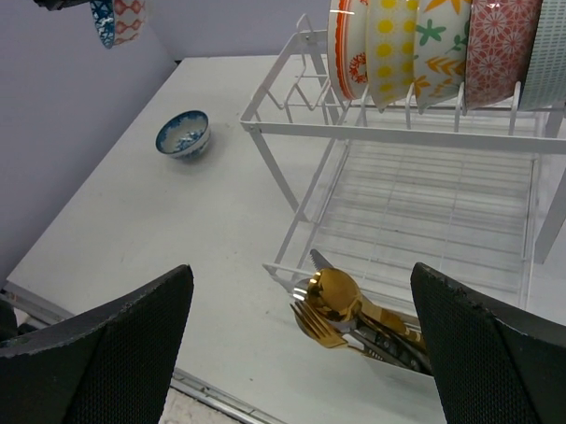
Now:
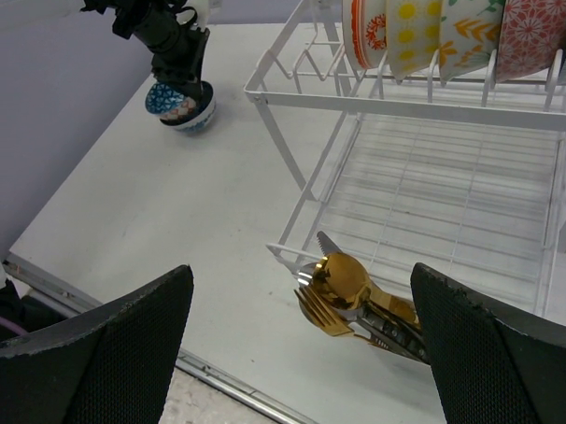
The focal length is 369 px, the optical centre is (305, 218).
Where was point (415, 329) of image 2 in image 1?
[406, 340]
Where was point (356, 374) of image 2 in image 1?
[352, 388]
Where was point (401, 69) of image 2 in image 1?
[382, 100]
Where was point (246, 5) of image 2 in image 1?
[237, 39]
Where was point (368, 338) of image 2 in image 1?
[361, 349]
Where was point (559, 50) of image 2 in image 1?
[518, 82]
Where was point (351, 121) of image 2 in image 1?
[340, 147]
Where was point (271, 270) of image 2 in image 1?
[267, 290]
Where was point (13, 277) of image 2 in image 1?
[10, 305]
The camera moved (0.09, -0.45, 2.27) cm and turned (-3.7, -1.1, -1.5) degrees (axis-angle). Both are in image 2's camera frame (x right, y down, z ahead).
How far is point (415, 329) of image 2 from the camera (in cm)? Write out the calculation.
Same point in image 1: (406, 340)
Lens distortion: small
Without the rotation = (406, 340) rotated by (3.7, 1.1, 1.5) degrees = (409, 317)
Disparity in y = 317 − 329 = -12 px
Pixels from centre = 317 − 218 = 99 px
Depth = (focal length × move down − pixels from centre × move ahead) ÷ disparity = (369 × (-0.45) − 99 × 2.27) ÷ (-12) = (-166.05 − 224.73) ÷ (-12) = -390.78 ÷ (-12) = 32.6 cm
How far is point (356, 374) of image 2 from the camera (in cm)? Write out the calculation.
Same point in image 1: (352, 388)
Lens distortion: small
Without the rotation = (352, 388) rotated by (3.7, 1.1, 1.5) degrees = (354, 362)
Disparity in y = 362 − 374 = -12 px
Pixels from centre = 362 − 218 = 144 px
Depth = (focal length × move down − pixels from centre × move ahead) ÷ disparity = (369 × (-0.45) − 144 × 2.27) ÷ (-12) = (-166.05 − 326.88) ÷ (-12) = -492.93 ÷ (-12) = 41.1 cm
